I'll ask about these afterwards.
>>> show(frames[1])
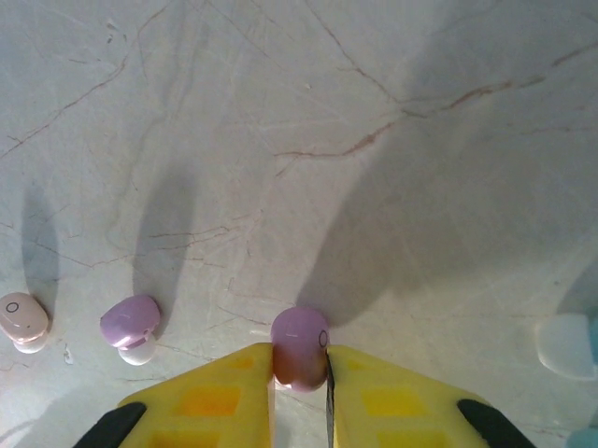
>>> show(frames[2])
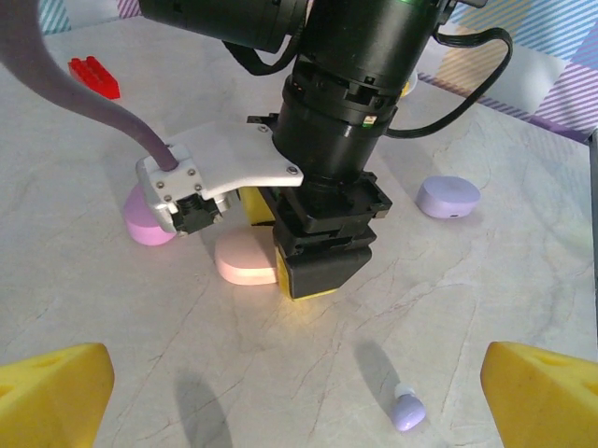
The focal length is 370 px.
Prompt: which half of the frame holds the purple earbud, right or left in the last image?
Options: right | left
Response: right

